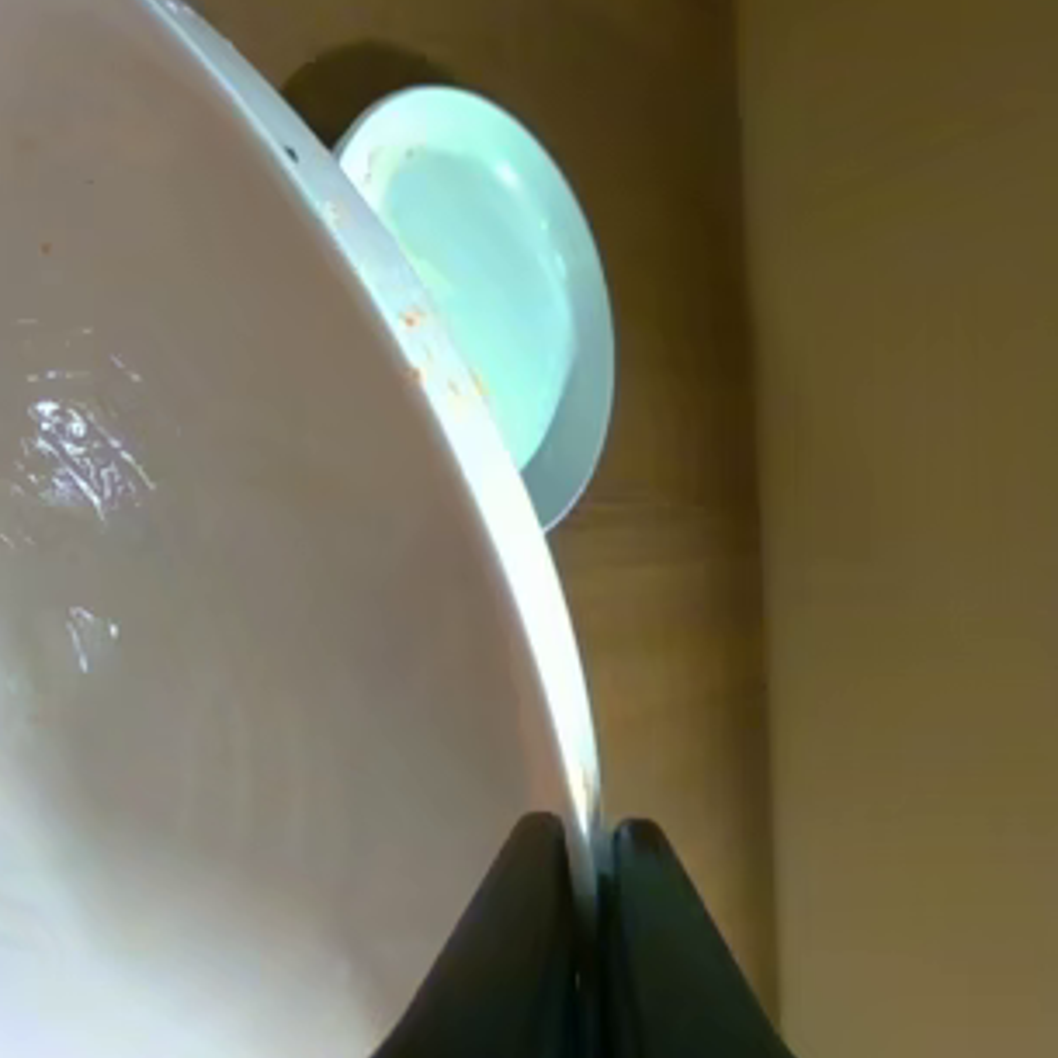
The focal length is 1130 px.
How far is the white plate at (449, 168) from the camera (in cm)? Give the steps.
Physical size ≈ 18.2 cm
Edge pixels: (407, 91), (603, 438)
Size in the image = √((603 − 407)² + (438 − 91)²) = 399 px
Depth = focal length × physical size ÷ size in the image = 1130 × 18.2 ÷ 399 = 51.5 cm
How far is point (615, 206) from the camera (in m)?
0.61
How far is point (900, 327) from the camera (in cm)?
69.4
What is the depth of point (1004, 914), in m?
0.65
